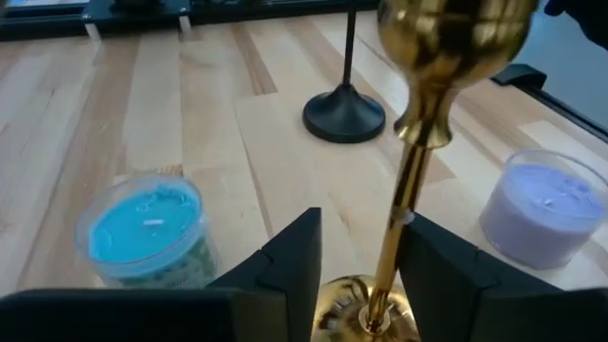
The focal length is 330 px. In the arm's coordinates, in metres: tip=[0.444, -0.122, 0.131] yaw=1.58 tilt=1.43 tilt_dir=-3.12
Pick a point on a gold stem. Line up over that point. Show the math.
Gold stem: at (401, 220)
Spot straight below the gripper: (363, 328)
Offset right in the picture ≈ 0.009 m
Offset up in the picture ≈ -0.018 m (measured parallel to the ground, though from here the point appears above the landing spot)
Picture right, in the arm's axes = (cos(yaw), sin(yaw)) = (cos(1.58), sin(1.58)) = (-0.009, 1.000)
Picture up, in the arm's axes = (-sin(yaw), cos(yaw)) = (-1.000, -0.009)
Move = offset right * picture right + offset up * picture up = 0.009 * (-0.009, 1.000) + (-0.018) * (-1.000, -0.009) = (0.018, 0.009) m
Target = tip + move = (0.444, -0.122) + (0.018, 0.009) = (0.462, -0.113) m
Length of the move = sqrt(0.018^2 + 0.009^2) = 0.02012 m
Already lined up (within 0.02 m)? 0.02012 >= 0.02, so no
